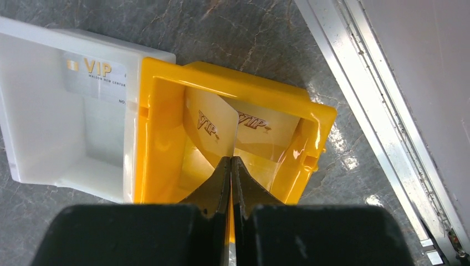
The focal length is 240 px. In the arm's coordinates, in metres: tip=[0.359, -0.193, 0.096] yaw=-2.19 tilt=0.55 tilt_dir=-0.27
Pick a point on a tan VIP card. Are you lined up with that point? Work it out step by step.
Tan VIP card: pixel (266, 126)
Spot straight below the gripper: (245, 133)
Error right in the picture ≈ 0.018 m
Error up in the picture ≈ 0.008 m
Picture right, in the arm's axes = (cos(yaw), sin(yaw)) = (cos(-2.19), sin(-2.19)) = (-0.580, -0.814)
Picture up, in the arm's axes = (-sin(yaw), cos(yaw)) = (0.814, -0.580)
Move = error right × picture right + error up × picture up = 0.018 × (-0.580, -0.814) + 0.008 × (0.814, -0.580) = (-0.004, -0.019) m
Target = tip + move = (0.359, -0.193) + (-0.004, -0.019) = (0.355, -0.212) m
Length of the move = √((-0.004)² + (-0.019)²) = 0.019 m
Lined up (within 0.02 m)? 0.019 < 0.02, so yes
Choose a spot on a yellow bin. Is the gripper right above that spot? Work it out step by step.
Yellow bin: pixel (173, 170)
Spot straight below the gripper: (245, 133)
Error right in the picture ≈ -0.072 m
Error up in the picture ≈ -0.049 m
Picture right, in the arm's axes = (cos(yaw), sin(yaw)) = (cos(-2.19), sin(-2.19)) = (-0.580, -0.814)
Picture up, in the arm's axes = (-sin(yaw), cos(yaw)) = (0.814, -0.580)
Move = error right × picture right + error up × picture up = -0.072 × (-0.580, -0.814) + (-0.049) × (0.814, -0.580) = (0.002, 0.087) m
Target = tip + move = (0.359, -0.193) + (0.002, 0.087) = (0.361, -0.106) m
Length of the move = √(0.002² + 0.087²) = 0.087 m
Lined up (within 0.02 m)? 0.087 ≥ 0.02, so no
